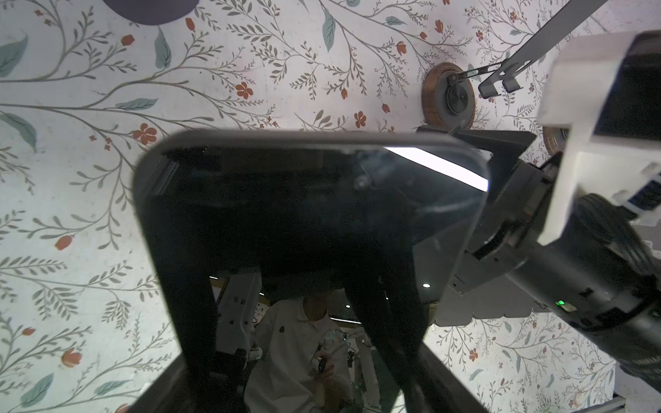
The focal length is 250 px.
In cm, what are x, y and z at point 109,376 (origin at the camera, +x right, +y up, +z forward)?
(-17.0, -12.4, 17.6)

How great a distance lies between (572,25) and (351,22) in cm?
20.2

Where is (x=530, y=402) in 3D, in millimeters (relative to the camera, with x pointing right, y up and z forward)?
(329, -304, 445)

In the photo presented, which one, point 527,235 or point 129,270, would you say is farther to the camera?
point 129,270

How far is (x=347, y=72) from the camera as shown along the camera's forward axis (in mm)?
273

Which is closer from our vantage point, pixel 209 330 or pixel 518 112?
pixel 209 330

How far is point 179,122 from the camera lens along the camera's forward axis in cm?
19.7

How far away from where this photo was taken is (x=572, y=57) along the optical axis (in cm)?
10.8

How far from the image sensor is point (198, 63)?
20.4cm

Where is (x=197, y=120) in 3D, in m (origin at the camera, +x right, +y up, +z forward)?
(-0.115, 0.069, 0.204)

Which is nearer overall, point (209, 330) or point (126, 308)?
point (209, 330)

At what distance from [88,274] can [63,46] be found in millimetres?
157

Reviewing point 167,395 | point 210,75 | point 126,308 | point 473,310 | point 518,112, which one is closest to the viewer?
point 167,395

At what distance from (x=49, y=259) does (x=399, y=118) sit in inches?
13.67

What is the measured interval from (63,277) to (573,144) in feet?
1.040

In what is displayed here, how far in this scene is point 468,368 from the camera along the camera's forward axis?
0.372m

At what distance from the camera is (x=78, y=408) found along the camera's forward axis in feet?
0.546

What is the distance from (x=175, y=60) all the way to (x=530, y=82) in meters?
0.515

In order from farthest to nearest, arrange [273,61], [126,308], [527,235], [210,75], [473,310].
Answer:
[473,310] > [273,61] > [210,75] > [126,308] > [527,235]

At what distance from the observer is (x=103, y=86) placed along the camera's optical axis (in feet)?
0.567

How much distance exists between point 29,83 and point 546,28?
1.322ft

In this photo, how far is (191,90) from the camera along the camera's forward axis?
0.202 m

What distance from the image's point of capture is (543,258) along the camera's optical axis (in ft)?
0.528
